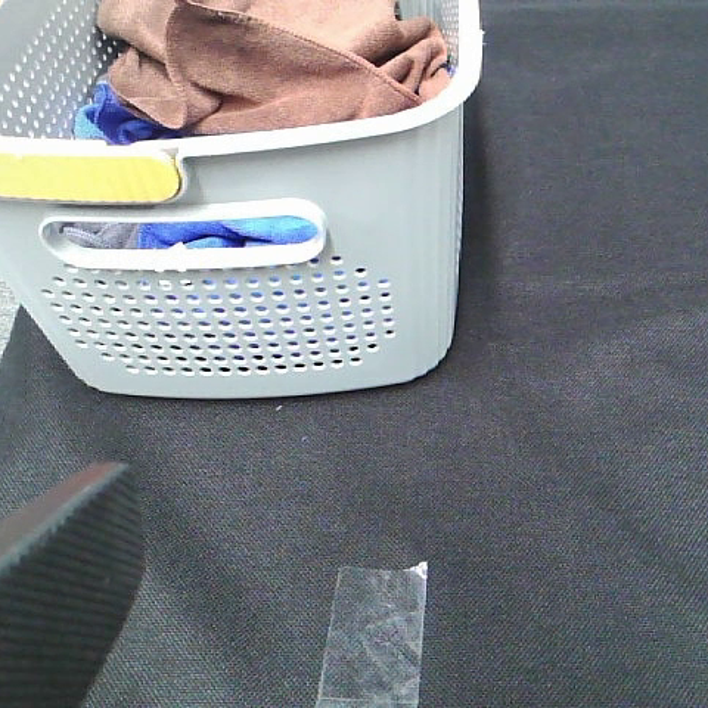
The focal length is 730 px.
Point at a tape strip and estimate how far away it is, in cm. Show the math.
Pixel: (378, 636)
Endpoints: (327, 631), (421, 638)
Span in the image = √((421 - 327)² + (638 - 631)²) = 94 px
Physical span ≈ 4.4 cm
Distance = focal length · physical span / span in the image = 730 · 4.4 / 94 = 34.2 cm
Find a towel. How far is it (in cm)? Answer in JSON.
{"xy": [260, 61], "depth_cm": 46.4}
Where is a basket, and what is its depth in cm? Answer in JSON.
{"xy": [260, 316], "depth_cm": 36.4}
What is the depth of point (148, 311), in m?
0.361
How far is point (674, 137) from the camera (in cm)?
58.1
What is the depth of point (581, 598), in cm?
35.0
